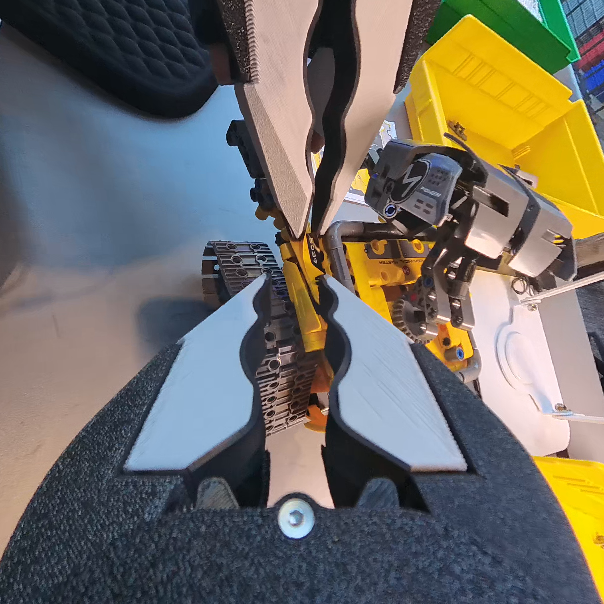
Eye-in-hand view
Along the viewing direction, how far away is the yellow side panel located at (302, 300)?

15.5 centimeters

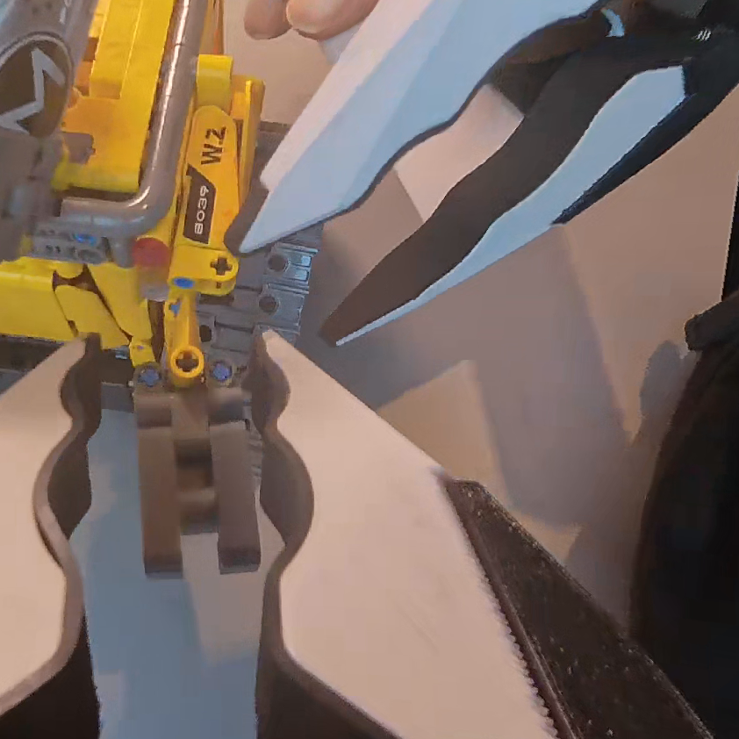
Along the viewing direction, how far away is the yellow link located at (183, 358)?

15.3 centimeters

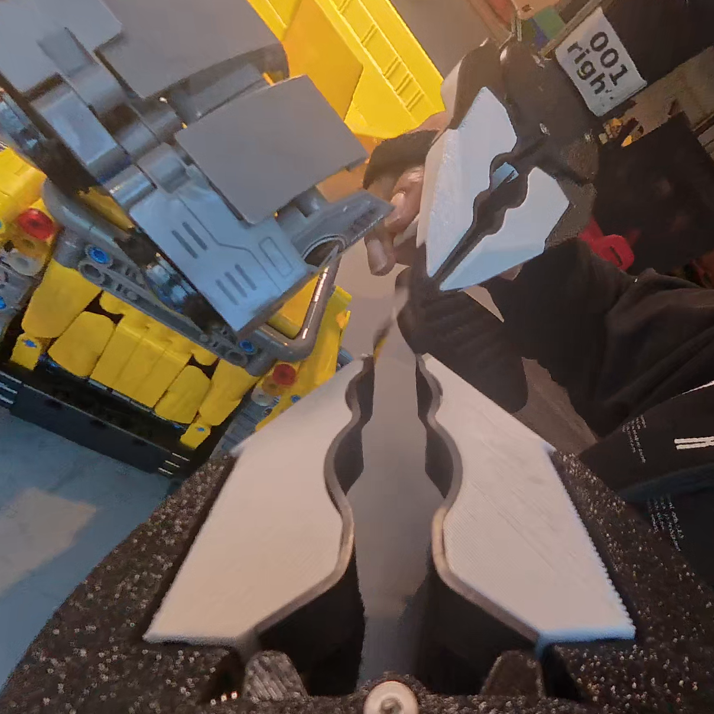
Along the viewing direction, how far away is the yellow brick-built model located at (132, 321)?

16.9 centimeters

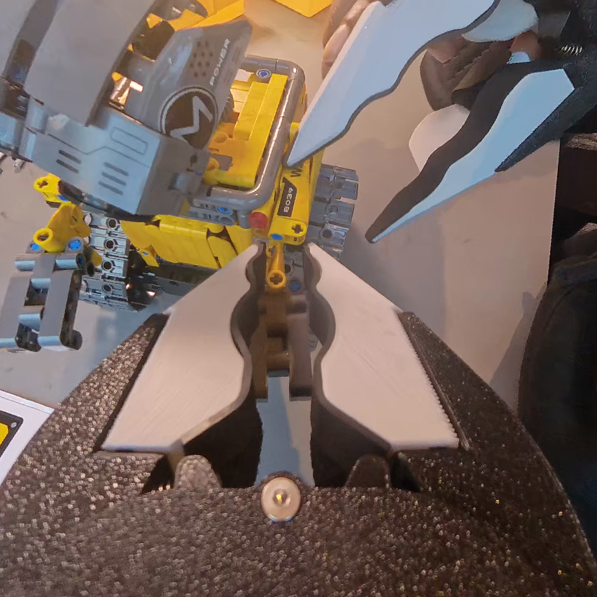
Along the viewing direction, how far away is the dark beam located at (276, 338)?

13.1 centimeters

